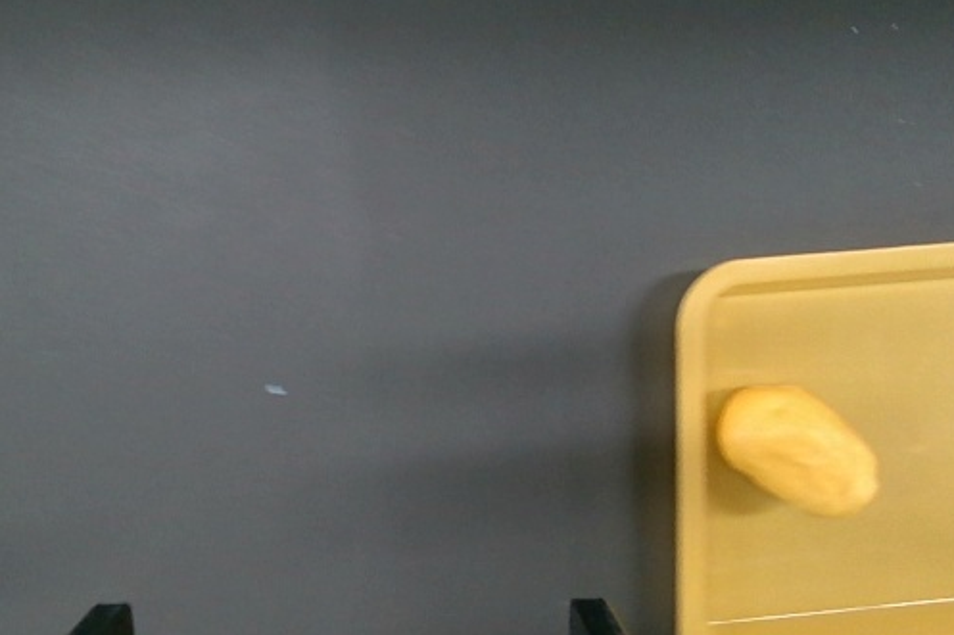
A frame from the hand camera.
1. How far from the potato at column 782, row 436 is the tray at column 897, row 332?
11.9 centimeters
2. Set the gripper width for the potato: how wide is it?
5.9 centimeters
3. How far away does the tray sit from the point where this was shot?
45.5 centimeters
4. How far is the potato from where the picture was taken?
41.2 centimeters
